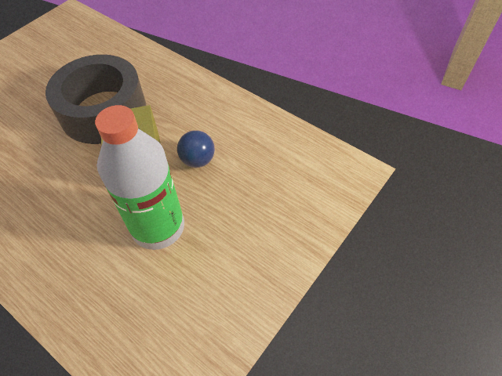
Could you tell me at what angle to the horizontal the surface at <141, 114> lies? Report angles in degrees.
~0 degrees
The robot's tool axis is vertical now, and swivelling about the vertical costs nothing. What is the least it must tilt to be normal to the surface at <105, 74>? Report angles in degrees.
~90 degrees
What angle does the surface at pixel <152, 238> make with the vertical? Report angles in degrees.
~0 degrees
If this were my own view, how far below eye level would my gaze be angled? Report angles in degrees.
~56 degrees
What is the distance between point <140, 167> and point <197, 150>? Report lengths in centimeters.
~13.5cm
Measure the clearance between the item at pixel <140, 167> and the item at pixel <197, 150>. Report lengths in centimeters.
~4.6cm
